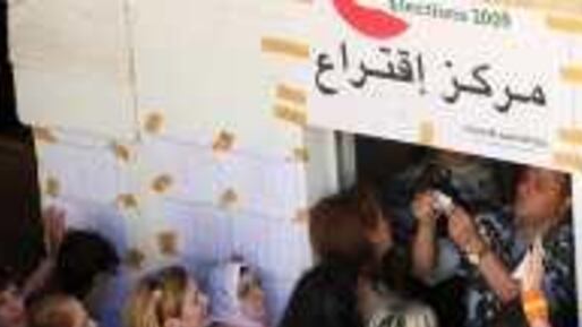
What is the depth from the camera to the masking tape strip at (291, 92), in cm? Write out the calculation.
Opposite edges: (276, 89), (306, 97)
Real size across the view ~ 12.0 cm
Apparent size = sqrt((306 - 276)**2 + (97 - 89)**2) = 31 px
Focal length ~ 2870 px
Depth = focal length * real size / apparent size = 2870 * 12.0 / 31 = 1111.0 cm
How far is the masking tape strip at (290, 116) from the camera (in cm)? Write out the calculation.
Opposite edges: (274, 109), (306, 119)
Real size across the view ~ 12.7 cm
Apparent size = sqrt((306 - 274)**2 + (119 - 109)**2) = 34 px
Depth = focal length * real size / apparent size = 2870 * 12.7 / 34 = 1072.0 cm
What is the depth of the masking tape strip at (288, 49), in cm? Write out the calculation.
Opposite edges: (260, 42), (310, 52)
Real size across the view ~ 18.7 cm
Apparent size = sqrt((310 - 260)**2 + (52 - 42)**2) = 51 px
Depth = focal length * real size / apparent size = 2870 * 18.7 / 51 = 1052.3 cm
